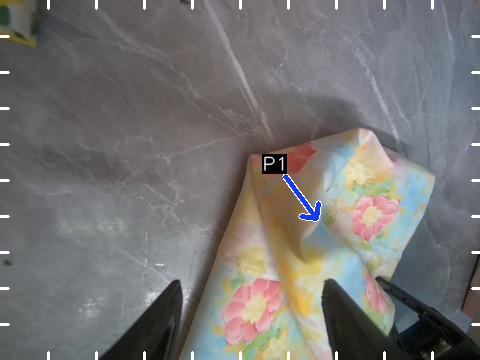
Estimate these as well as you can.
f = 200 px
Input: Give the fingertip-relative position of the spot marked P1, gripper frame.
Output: 1.5 inches right, 0.5 inches up and 1.4 inches forward to reach the spot marked P1.
